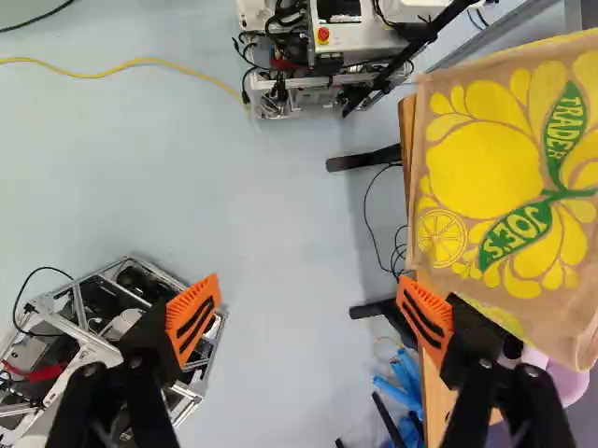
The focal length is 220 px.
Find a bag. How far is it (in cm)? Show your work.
Position in the image: (503, 223)
Edges: (502, 51), (502, 326)
Span in the image = 326 - 51 = 275 px
Physical span ~ 44.3 cm
Depth = focal length * physical span / span in the image = 220 * 44.3 / 275 = 35.4 cm
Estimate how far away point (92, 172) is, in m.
0.997
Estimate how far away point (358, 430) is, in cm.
152.4
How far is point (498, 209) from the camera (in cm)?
39.0
